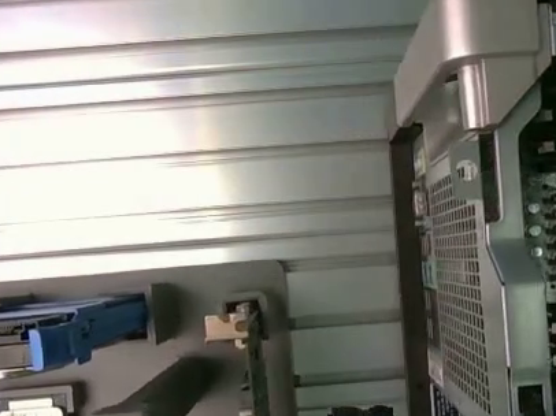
<question>What's the spatial distance between the point at (x=352, y=95) and the point at (x=400, y=80)? Use cm. Reply in plain English.</question>
<answer>Straight-line distance, the point at (x=352, y=95) to the point at (x=400, y=80): 8.4 centimeters.</answer>
<question>please estimate depth for the point at (x=400, y=80)
Use cm. Use a full sentence.</question>
<answer>The estimated depth of the point at (x=400, y=80) from the camera is 29.7 centimeters.</answer>
<question>How far does the camera sit from the point at (x=48, y=190)? Use cm. Use a full sentence.</question>
<answer>In camera coordinates, the point at (x=48, y=190) has a depth of 38.9 centimeters.</answer>
<question>What is the distance between the camera and the point at (x=43, y=325)? Use cm. Use a full sentence.</question>
<answer>The range from the camera to the point at (x=43, y=325) is 22.6 centimeters.</answer>
<question>Determine whether the point at (x=506, y=45) is positioned farther from the camera than the point at (x=352, y=95). (yes/no)</question>
<answer>No</answer>
<question>Find the distance between the point at (x=506, y=260) and the camera. Use cm. Use a full sentence.</question>
<answer>The point at (x=506, y=260) sits 20.5 centimeters from the camera.</answer>
